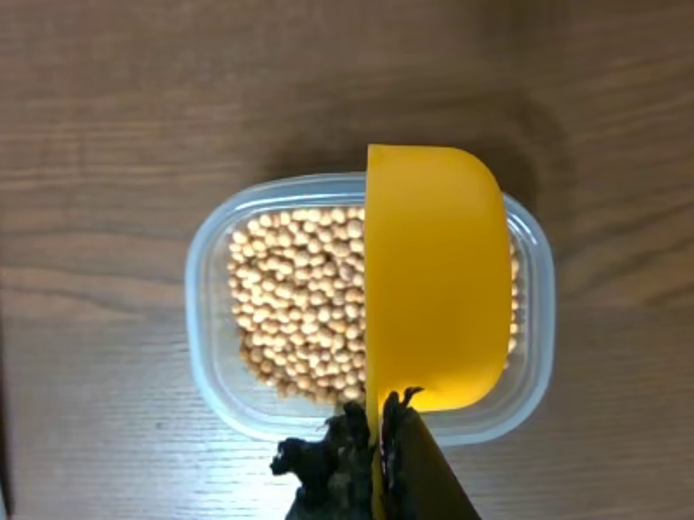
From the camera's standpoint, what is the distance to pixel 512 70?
295 millimetres

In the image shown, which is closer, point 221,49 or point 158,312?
point 221,49

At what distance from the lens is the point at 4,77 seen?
316 millimetres

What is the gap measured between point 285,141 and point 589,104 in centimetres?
16.4

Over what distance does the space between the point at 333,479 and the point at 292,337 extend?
0.658 ft

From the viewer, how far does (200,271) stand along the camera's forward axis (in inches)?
9.84

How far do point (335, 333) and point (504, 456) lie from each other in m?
0.139

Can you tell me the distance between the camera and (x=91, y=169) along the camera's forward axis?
32.0cm

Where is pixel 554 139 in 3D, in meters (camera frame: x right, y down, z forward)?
(0.111, -0.065, 0.298)

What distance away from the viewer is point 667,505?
32.3cm

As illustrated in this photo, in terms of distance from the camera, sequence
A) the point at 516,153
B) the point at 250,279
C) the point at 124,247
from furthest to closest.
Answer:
1. the point at 124,247
2. the point at 516,153
3. the point at 250,279

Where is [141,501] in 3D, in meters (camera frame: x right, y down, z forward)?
(-0.126, 0.149, 0.350)

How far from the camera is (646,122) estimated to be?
293 mm

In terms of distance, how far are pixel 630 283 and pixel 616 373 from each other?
0.052 m

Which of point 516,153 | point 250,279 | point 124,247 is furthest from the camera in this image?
point 124,247

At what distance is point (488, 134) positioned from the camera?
0.986 feet

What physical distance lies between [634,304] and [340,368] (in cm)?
16.8

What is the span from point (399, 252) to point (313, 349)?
0.173m

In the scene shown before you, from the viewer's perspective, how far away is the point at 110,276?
1.080 feet

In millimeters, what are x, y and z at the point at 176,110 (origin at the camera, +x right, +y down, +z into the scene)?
(-94, -83, 312)

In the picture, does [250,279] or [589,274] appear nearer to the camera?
[250,279]

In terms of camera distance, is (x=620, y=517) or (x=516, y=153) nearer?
(x=516, y=153)

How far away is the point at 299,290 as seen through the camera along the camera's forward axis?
0.878 feet
